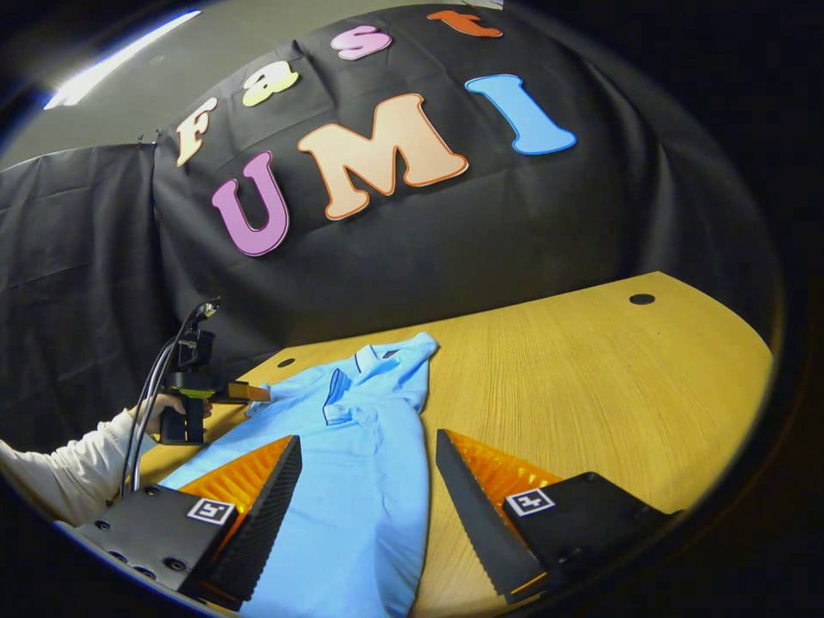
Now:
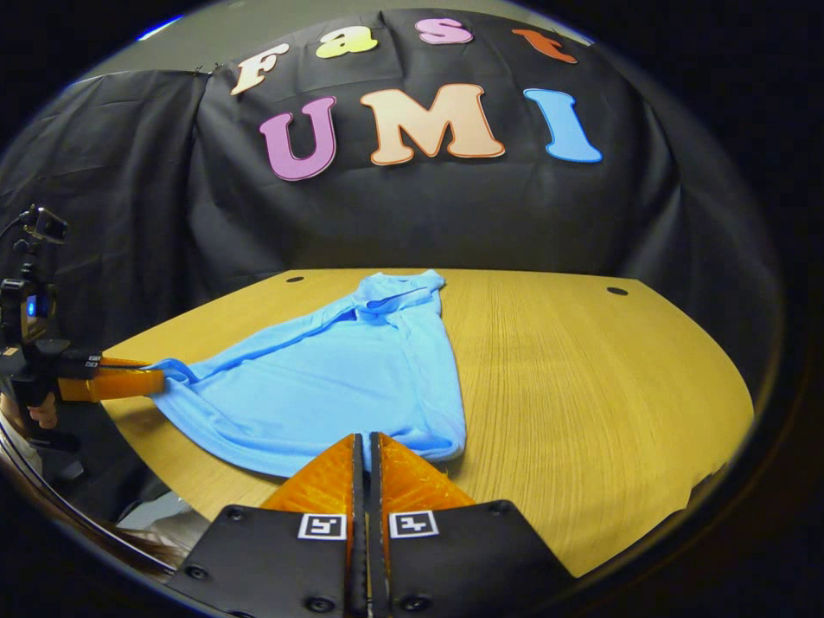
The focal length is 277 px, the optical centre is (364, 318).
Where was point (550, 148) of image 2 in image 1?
[517, 145]
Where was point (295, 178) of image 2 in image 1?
[259, 253]
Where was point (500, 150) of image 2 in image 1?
[462, 164]
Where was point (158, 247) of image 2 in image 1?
[151, 342]
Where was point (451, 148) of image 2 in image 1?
[408, 178]
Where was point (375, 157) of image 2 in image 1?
[330, 211]
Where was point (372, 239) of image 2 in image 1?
[355, 303]
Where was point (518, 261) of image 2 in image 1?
[522, 291]
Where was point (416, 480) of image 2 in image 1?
on the gripper
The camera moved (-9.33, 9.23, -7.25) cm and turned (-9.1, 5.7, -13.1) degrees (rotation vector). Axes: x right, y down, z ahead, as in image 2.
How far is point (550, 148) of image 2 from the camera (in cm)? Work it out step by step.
Match in image 1: (517, 145)
Lens distortion: too large to triangulate
Depth by eye ~ 46.7 cm
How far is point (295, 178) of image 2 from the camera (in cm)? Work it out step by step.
Match in image 1: (259, 253)
Lens distortion: too large to triangulate
Depth by eye ~ 74.9 cm
